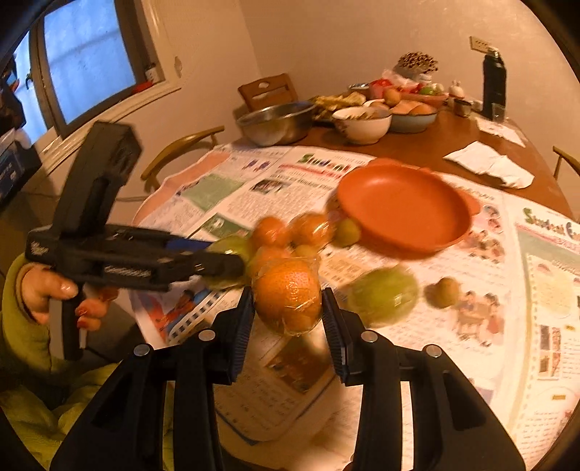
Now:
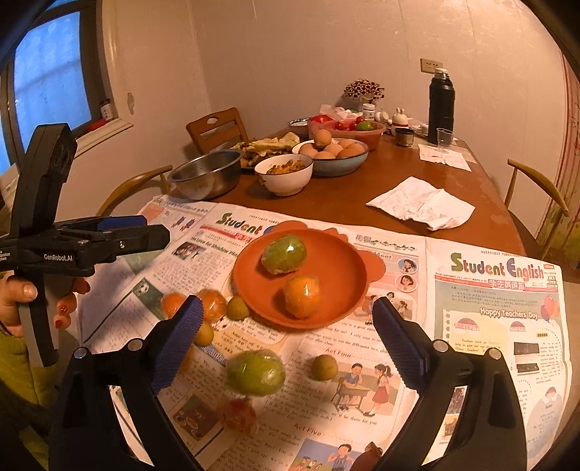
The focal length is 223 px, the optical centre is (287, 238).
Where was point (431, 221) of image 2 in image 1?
[503, 177]
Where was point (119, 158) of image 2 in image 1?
[168, 119]
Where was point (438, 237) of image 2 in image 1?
[510, 193]
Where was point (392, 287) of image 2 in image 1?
[483, 227]
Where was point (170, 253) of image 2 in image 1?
[248, 189]
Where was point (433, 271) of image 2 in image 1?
[512, 220]
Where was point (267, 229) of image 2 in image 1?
[356, 167]
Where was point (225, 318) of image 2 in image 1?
[328, 246]
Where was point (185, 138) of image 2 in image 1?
[236, 101]
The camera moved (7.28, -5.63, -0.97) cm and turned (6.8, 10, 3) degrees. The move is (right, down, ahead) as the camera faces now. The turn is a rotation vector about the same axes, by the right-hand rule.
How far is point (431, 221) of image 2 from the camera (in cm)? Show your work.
In image 1: (503, 177)
Lens distortion: too large to triangulate
Depth by eye: about 28.2 cm
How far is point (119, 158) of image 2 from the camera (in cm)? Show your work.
In image 1: (168, 119)
Lens distortion: too large to triangulate
Depth by eye: about 82.3 cm
